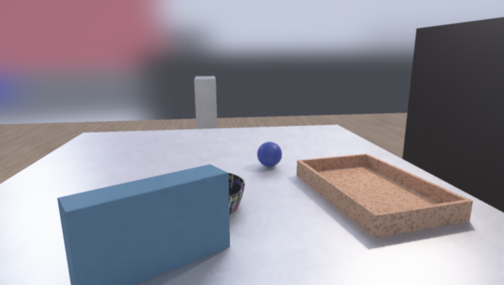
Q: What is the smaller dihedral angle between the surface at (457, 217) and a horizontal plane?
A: about 90°
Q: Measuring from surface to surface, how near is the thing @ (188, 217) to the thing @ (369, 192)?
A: about 16.6 cm
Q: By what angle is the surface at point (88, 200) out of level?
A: about 0°
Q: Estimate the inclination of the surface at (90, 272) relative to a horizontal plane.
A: about 90°
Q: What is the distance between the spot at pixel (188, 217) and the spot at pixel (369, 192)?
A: about 30.0 cm
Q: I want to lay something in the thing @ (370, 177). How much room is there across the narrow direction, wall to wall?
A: about 13.0 cm
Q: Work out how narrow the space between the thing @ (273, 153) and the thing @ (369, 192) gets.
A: about 4.5 cm
